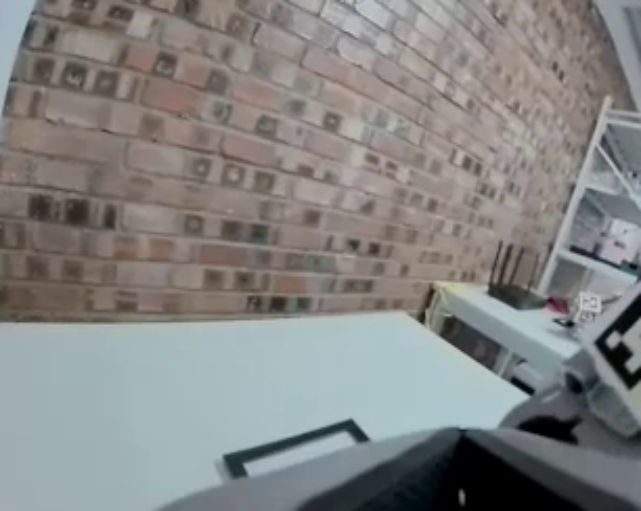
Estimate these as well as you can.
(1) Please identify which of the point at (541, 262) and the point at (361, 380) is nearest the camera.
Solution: the point at (361, 380)
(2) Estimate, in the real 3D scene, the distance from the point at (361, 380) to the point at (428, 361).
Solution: approximately 0.160 metres
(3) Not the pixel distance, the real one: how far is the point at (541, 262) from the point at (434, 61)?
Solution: approximately 1.270 metres
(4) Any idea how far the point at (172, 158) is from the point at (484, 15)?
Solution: approximately 0.990 metres
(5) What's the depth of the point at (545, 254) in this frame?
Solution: approximately 1.451 metres
